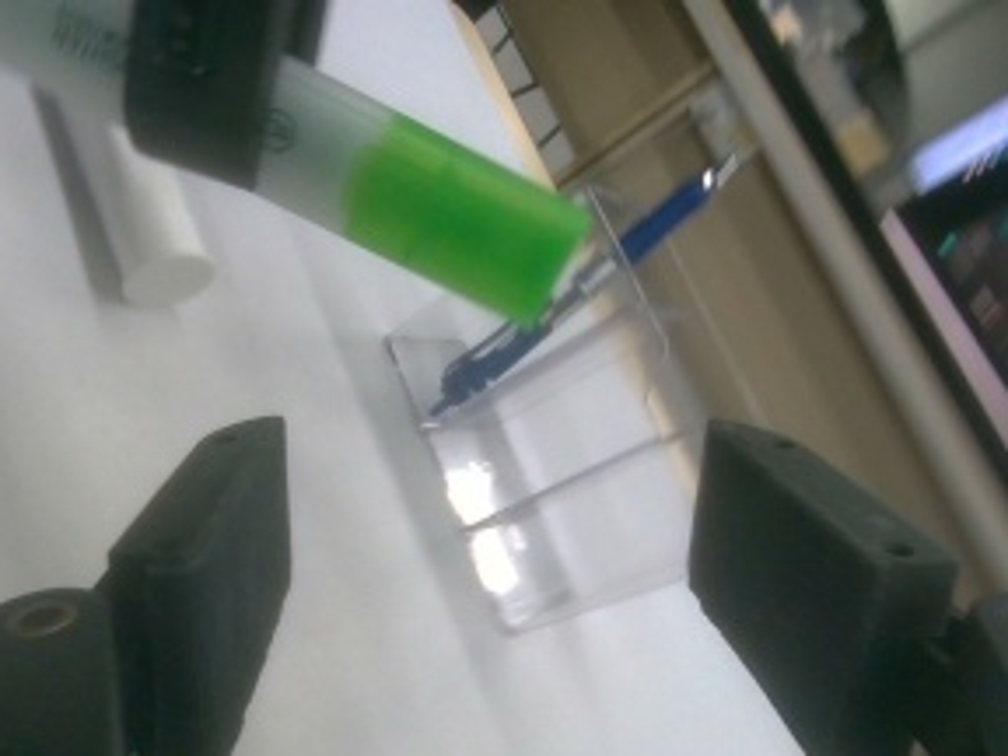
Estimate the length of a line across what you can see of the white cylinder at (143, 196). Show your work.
True span ~ 2.4 cm
Opposite edges: (98, 212), (181, 184)
Span in pixels = sqrt((181 - 98)**2 + (212 - 184)**2) = 88 px
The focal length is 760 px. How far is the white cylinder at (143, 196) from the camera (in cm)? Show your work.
Depth = focal length * true span / span in pixels = 760 * 2.4 / 88 = 20.7 cm
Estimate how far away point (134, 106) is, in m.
0.122
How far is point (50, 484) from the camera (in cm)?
17.9
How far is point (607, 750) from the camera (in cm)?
29.3
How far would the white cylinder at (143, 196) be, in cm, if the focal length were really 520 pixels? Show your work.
Depth = focal length * true span / span in pixels = 520 * 2.4 / 88 = 14.2 cm
